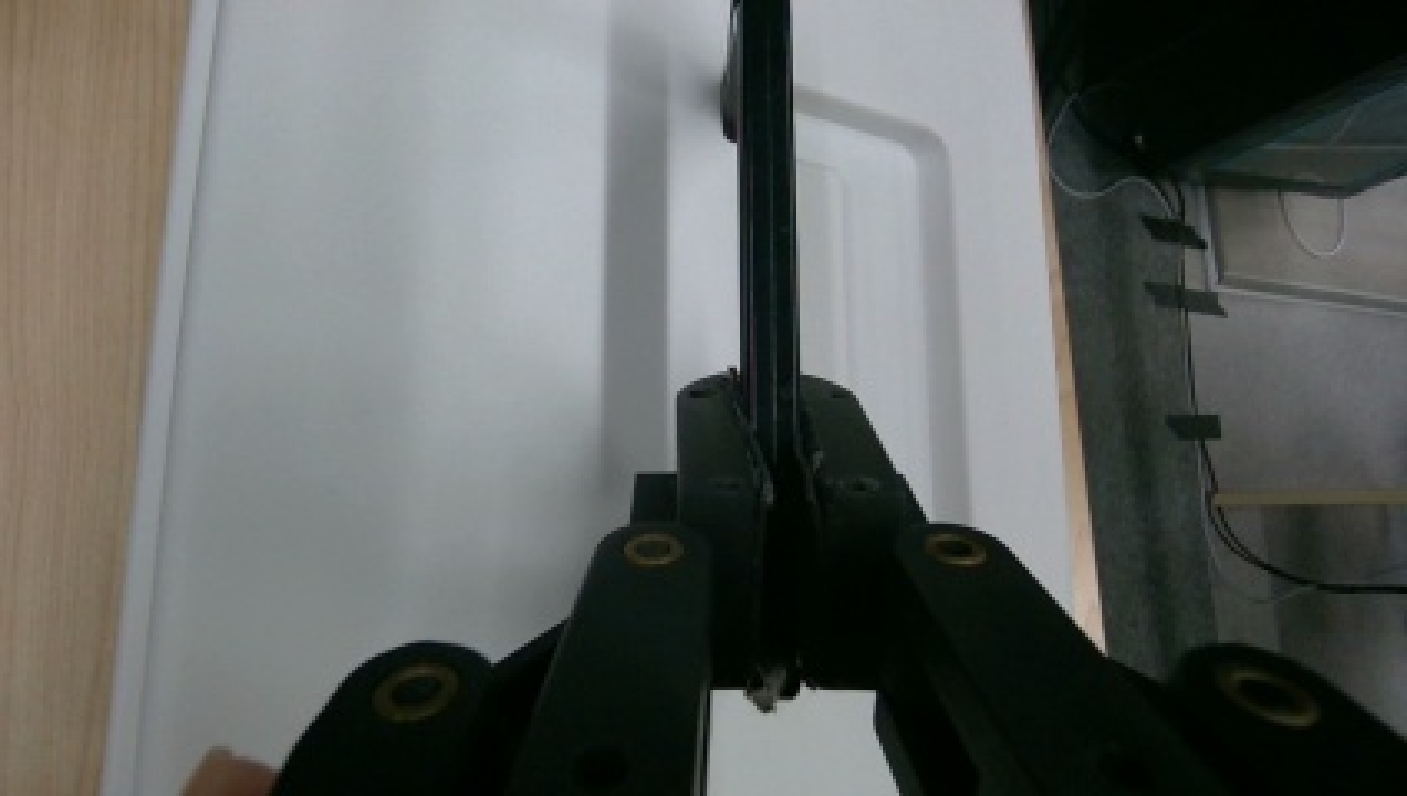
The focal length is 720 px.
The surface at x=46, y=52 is 0.0 inches above the table.
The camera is 11.2 inches above the table.
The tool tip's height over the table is 7.2 inches.
